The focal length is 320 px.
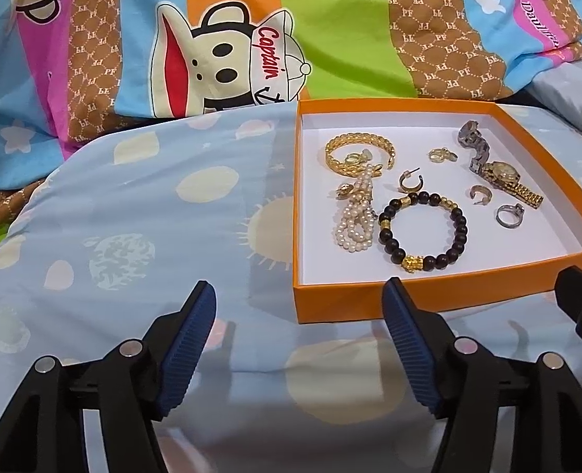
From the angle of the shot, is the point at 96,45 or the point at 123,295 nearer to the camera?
the point at 123,295

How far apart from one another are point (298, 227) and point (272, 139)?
5.35 inches

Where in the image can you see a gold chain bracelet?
(362, 158)

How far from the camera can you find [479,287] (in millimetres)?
134

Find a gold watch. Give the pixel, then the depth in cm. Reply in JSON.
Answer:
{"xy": [499, 170], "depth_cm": 21.0}

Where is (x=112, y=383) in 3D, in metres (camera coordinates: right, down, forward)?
(-0.042, 0.036, 0.062)

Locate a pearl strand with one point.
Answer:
(354, 220)

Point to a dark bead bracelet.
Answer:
(421, 234)

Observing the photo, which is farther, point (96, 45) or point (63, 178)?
point (96, 45)

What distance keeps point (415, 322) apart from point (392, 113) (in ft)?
0.804

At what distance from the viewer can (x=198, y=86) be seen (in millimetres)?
368

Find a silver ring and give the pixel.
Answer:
(510,215)

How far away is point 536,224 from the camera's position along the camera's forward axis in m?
0.183

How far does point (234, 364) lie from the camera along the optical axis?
0.144m

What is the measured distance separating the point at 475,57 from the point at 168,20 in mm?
412

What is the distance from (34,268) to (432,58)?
51.0cm

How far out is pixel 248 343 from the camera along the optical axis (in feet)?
0.496

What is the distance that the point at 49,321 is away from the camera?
0.161 meters

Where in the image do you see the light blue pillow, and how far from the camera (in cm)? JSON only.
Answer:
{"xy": [114, 236], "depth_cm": 20.9}

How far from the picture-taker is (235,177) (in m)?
0.245

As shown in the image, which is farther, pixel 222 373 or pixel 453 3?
pixel 453 3

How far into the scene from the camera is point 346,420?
0.396 feet

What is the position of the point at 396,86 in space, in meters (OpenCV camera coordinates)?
(0.138, -0.192, 0.366)
